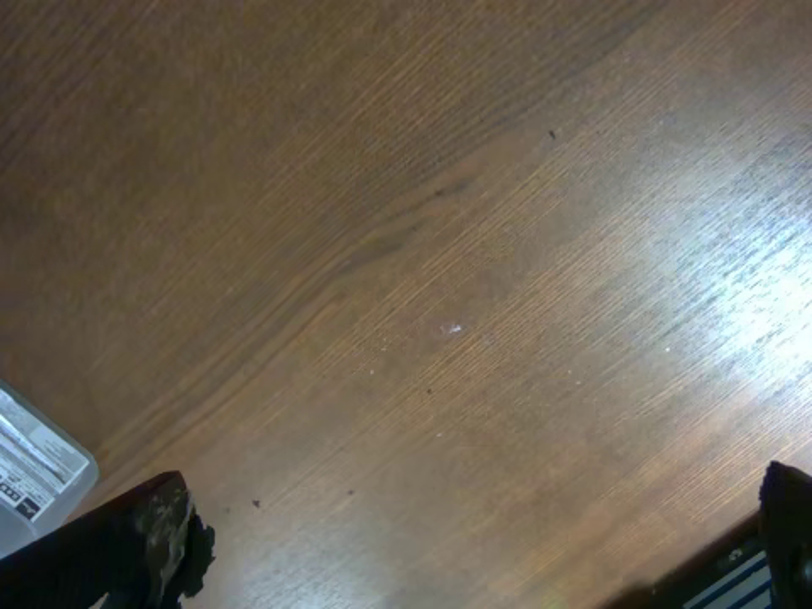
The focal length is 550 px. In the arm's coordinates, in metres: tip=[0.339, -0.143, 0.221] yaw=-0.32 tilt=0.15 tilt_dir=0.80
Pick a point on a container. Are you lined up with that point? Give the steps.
Container: pixel (7, 472)
Going straight down, the gripper lands at: (431, 248)
Offset right in the picture: about -0.220 m
Offset up in the picture: about -0.102 m
Picture right, in the arm's axes = (cos(yaw), sin(yaw)) = (cos(-0.32), sin(-0.32)) = (0.949, -0.315)
Picture up, in the arm's axes = (-sin(yaw), cos(yaw)) = (0.315, 0.949)
Move = offset right * picture right + offset up * picture up = -0.220 * (0.949, -0.315) + (-0.102) * (0.315, 0.949) = (-0.241, -0.027) m
New position = tip + move = (0.339, -0.143) + (-0.241, -0.027) = (0.098, -0.170) m
Length of the move = sqrt((-0.241)^2 + (-0.027)^2) = 0.243 m
Lined up (within 0.02 m)? 0.243 >= 0.02, so no
